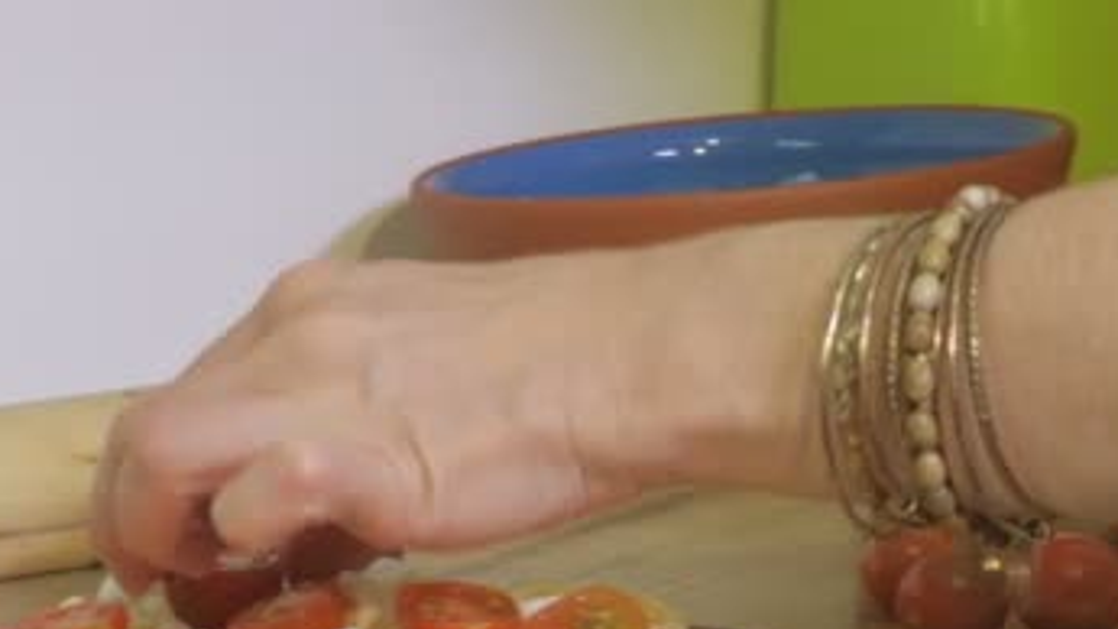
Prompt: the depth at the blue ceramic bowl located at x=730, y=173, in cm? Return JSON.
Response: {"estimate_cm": 158.1}

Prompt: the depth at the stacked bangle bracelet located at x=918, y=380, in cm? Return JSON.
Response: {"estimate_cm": 99.4}

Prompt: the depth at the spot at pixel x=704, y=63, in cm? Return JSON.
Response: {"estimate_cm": 168.7}

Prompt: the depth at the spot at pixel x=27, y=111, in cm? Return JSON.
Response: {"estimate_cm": 141.5}

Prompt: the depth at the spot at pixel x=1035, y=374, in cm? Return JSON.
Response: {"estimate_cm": 98.1}

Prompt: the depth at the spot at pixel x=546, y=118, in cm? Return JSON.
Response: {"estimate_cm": 160.8}

